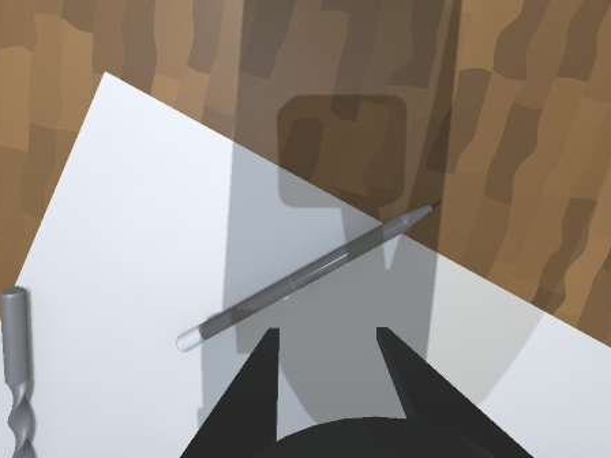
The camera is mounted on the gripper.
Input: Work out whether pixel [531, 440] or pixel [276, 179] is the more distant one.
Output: pixel [531, 440]
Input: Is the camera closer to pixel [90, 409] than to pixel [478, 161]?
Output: no
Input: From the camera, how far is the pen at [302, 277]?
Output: about 6.5 in
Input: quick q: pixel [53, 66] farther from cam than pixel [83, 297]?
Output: no
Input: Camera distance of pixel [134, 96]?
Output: about 5.7 in
